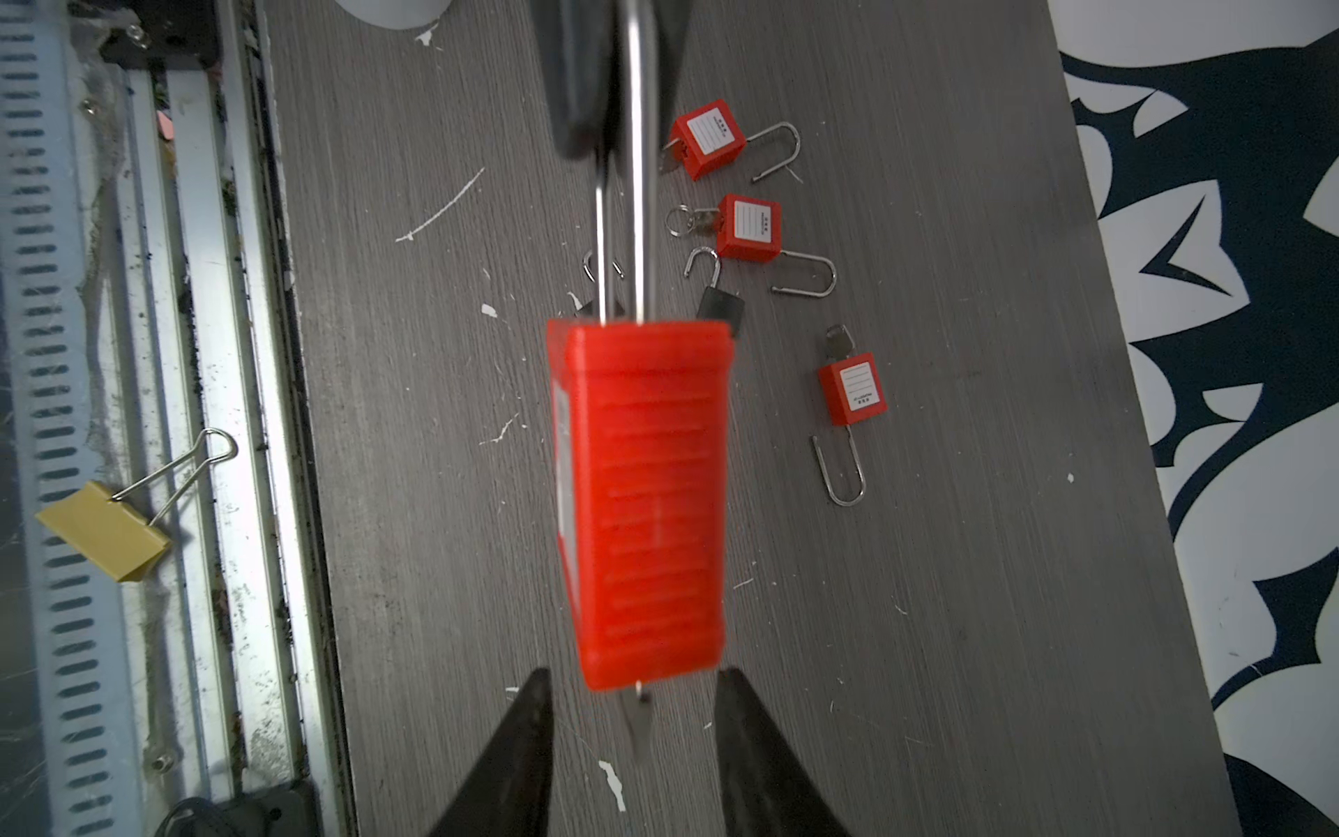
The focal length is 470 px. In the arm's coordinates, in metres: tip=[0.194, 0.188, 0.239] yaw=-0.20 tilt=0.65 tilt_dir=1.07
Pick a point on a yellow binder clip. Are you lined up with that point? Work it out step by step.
Yellow binder clip: at (91, 518)
Spot straight below the gripper: (559, 556)
Error right in the image ≈ -0.246 m
Error up in the image ≈ 0.027 m
Image right, in the arm's axes = (cos(yaw), sin(yaw)) = (cos(-0.20), sin(-0.20)) = (0.980, -0.199)
Image up, in the arm's axes = (-sin(yaw), cos(yaw)) = (0.199, 0.980)
Move = error right × image right + error up × image up = -0.246 × (0.980, -0.199) + 0.027 × (0.199, 0.980) = (-0.236, 0.075) m
Goal = tip + move = (0.194, 0.188) + (-0.236, 0.075) = (-0.042, 0.263) m
Distance to move = √((-0.236)² + 0.075²) = 0.248 m
Lined up (within 0.02 m)? 0.248 ≥ 0.02, so no
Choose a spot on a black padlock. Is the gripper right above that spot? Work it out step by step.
Black padlock: at (722, 306)
Spot straight below the gripper: (559, 556)
Error right in the image ≈ 0.116 m
Error up in the image ≈ 0.168 m
Image right, in the arm's axes = (cos(yaw), sin(yaw)) = (cos(-0.20), sin(-0.20)) = (0.980, -0.199)
Image up, in the arm's axes = (-sin(yaw), cos(yaw)) = (0.199, 0.980)
Move = error right × image right + error up × image up = 0.116 × (0.980, -0.199) + 0.168 × (0.199, 0.980) = (0.147, 0.142) m
Goal = tip + move = (0.194, 0.188) + (0.147, 0.142) = (0.341, 0.330) m
Distance to move = √(0.147² + 0.142²) = 0.204 m
Lined up (within 0.02 m)? 0.204 ≥ 0.02, so no
